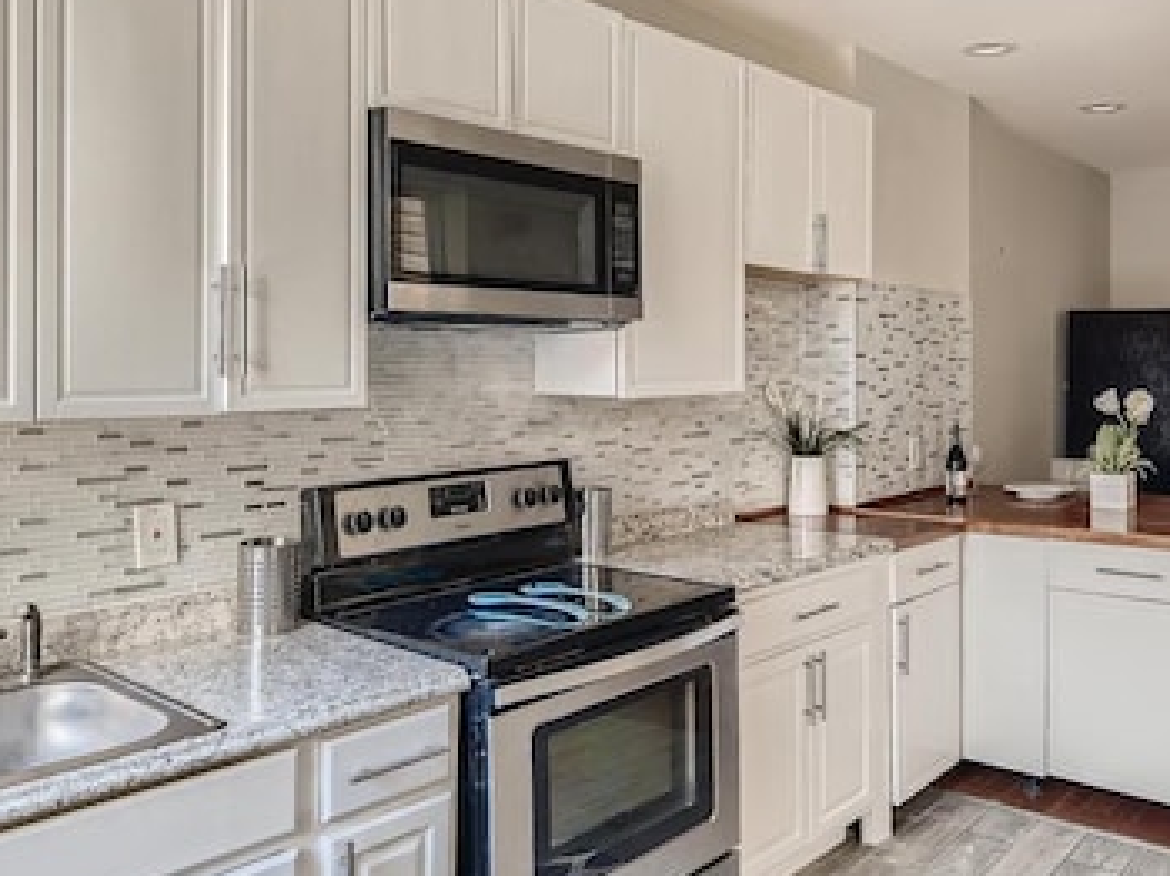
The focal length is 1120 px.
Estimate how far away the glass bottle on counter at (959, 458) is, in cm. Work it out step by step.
Endpoints: (957, 421), (957, 505)
Physical span ≈ 30.5 cm
Apparent span = 505 − 421 = 84 px
Distance from the camera = focal length × physical span ÷ apparent span = 1120 × 30.5 ÷ 84 = 406.7 cm
